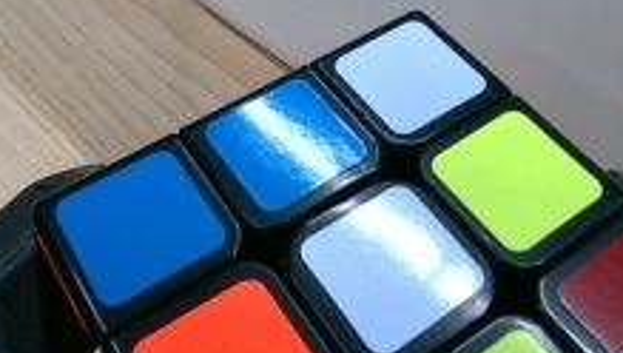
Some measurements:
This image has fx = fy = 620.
Query: what depth is point (354, 18) at
(Unit: centimeters) Round it. Format: JSON
Result: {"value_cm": 18}
Query: what depth is the scrambled puzzle cube at pixel (382, 280) at
(Unit: centimeters) Round it. Format: JSON
Result: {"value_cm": 7}
Query: what depth is point (1, 229) at
(Unit: centimeters) Round it. Format: JSON
Result: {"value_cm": 8}
